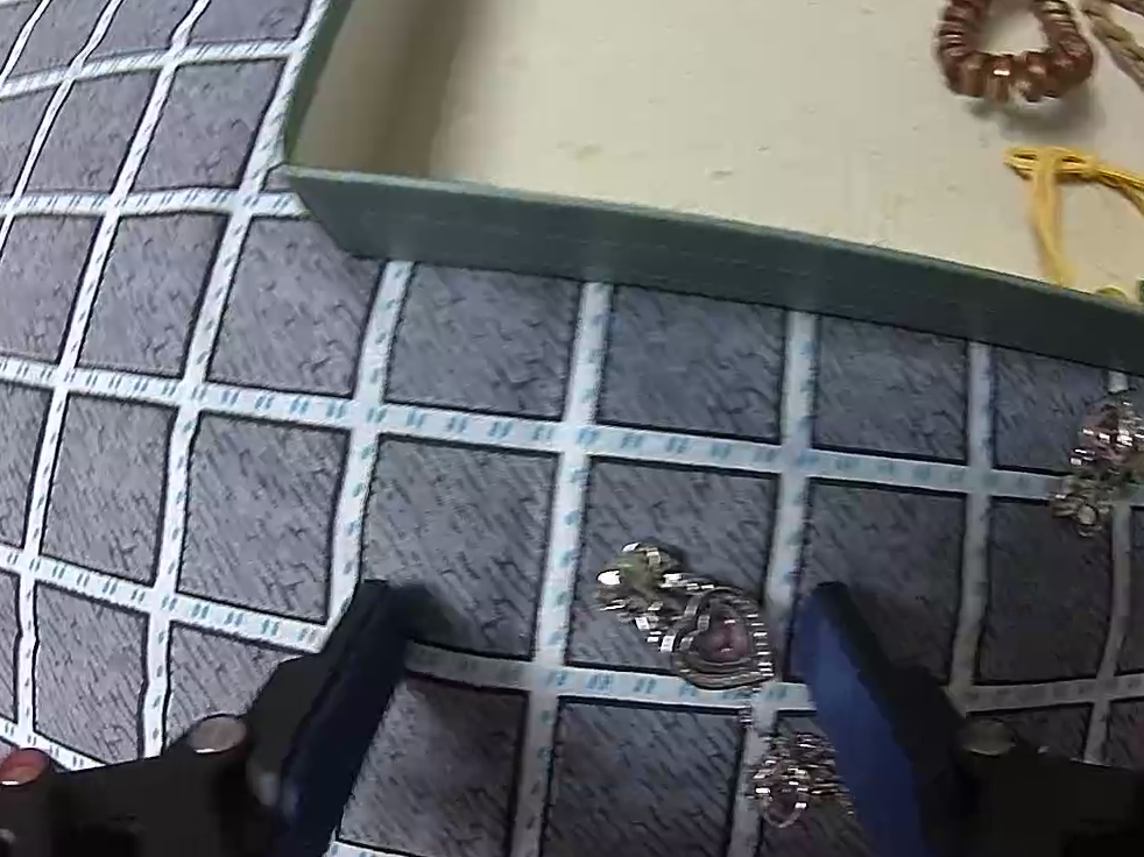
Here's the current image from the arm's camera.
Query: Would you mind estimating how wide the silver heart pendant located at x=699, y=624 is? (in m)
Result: 0.015 m.
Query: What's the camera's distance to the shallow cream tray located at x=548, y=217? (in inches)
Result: 3.8 in.
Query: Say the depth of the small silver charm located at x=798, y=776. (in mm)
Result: 105 mm.
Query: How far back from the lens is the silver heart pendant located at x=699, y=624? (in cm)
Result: 11.0 cm.
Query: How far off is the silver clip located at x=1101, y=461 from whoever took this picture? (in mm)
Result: 115 mm.
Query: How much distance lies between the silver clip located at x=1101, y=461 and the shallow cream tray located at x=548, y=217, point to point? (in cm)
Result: 11.2 cm.
